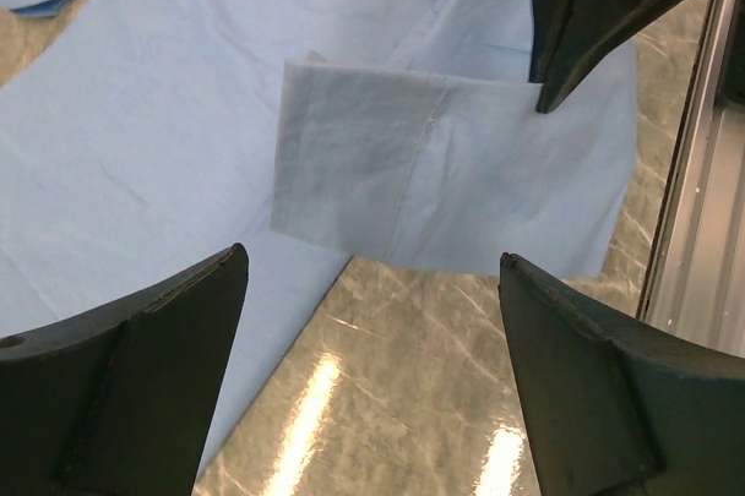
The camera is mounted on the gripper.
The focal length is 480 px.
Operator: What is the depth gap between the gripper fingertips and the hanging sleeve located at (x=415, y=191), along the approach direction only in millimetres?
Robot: approximately 60 mm
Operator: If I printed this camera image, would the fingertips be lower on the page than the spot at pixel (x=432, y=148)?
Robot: yes
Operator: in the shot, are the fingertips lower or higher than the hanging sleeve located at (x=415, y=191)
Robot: lower
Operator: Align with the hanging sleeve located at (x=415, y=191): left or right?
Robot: right
